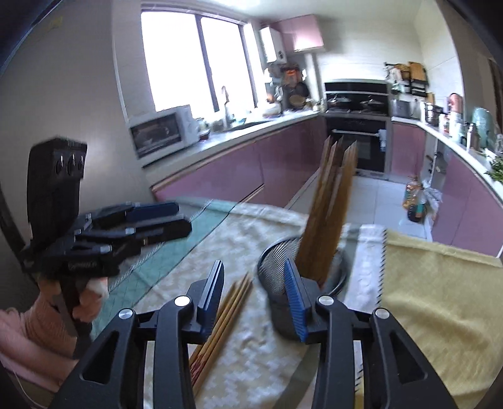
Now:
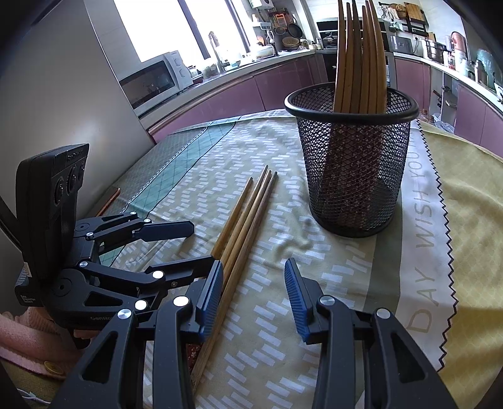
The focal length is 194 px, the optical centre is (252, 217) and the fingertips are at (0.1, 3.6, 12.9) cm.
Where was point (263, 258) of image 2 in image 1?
[234, 345]
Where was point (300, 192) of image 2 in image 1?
[266, 302]
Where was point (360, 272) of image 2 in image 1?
[290, 364]
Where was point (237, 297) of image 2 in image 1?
[215, 366]
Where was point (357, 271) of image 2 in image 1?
[289, 364]
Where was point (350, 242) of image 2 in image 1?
[291, 343]
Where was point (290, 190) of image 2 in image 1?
[259, 299]
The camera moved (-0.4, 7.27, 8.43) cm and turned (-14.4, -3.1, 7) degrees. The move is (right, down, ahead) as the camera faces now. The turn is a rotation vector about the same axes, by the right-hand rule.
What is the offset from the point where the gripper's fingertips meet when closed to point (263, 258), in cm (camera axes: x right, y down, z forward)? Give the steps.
Same point in image 1: (234, 345)
Lens distortion: too large to triangulate
Estimated depth: about 15.3 cm
Right of the camera = (x - centre x) * depth / focal length = (263 - 252) * 15.3 / 194 = 0.9 cm
Down from the camera = (y - centre y) * depth / focal length = (258 - 217) * 15.3 / 194 = 3.2 cm
From the fingertips = (right, down, depth) - fingertips = (0.9, 3.2, 15.3) - (0.1, 3.6, 12.9) = (0.8, -0.4, 2.4) cm
Between the fingers? no
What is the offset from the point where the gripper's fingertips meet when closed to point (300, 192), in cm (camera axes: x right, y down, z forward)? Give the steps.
Same point in image 1: (266, 302)
Lens distortion: too large to triangulate
Estimated depth: about 18.6 cm
Right of the camera = (x - centre x) * depth / focal length = (300 - 252) * 18.6 / 194 = 4.6 cm
Down from the camera = (y - centre y) * depth / focal length = (192 - 217) * 18.6 / 194 = -2.4 cm
From the fingertips = (right, down, depth) - fingertips = (4.6, -2.4, 18.6) - (0.1, 3.6, 12.9) = (4.5, -6.0, 5.7) cm
Between the fingers? no
